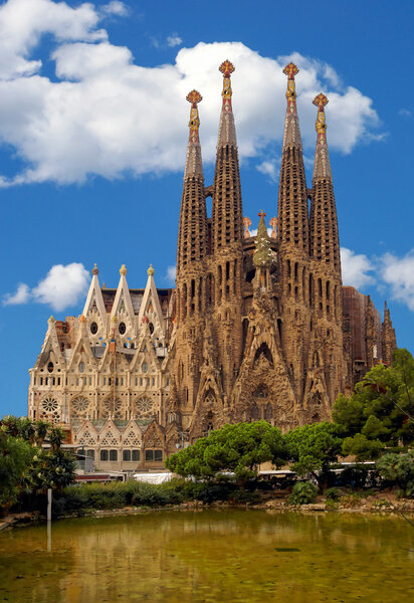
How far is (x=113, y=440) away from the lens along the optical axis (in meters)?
70.9

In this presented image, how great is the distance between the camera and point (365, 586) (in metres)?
22.2

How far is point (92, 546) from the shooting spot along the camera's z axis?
30.0 metres

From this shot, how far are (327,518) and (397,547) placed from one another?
1065cm

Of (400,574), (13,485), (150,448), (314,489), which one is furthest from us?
(150,448)

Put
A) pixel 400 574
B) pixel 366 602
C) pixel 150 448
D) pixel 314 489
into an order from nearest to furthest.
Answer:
1. pixel 366 602
2. pixel 400 574
3. pixel 314 489
4. pixel 150 448

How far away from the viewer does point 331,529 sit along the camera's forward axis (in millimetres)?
34469

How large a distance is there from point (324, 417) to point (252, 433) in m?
26.3

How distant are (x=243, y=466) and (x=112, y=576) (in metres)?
23.5

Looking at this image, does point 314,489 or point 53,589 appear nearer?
point 53,589

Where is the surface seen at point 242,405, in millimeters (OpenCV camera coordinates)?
(3421, 9975, 73375)

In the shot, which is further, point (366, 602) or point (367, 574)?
point (367, 574)

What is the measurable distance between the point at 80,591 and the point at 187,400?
54.5 meters

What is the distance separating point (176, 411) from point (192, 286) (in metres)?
13.1

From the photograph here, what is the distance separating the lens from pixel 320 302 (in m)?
78.2

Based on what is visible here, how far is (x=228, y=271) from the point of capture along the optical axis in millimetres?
78188

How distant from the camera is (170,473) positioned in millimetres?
54375

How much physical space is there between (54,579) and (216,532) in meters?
11.6

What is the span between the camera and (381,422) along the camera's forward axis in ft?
153

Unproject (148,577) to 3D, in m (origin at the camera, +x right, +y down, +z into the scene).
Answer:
(-1.82, 8.56, 23.75)

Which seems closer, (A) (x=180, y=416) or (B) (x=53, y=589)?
(B) (x=53, y=589)

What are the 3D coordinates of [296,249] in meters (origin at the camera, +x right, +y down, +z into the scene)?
(9.21, -5.30, 78.38)

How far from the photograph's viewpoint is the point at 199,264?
79000 millimetres
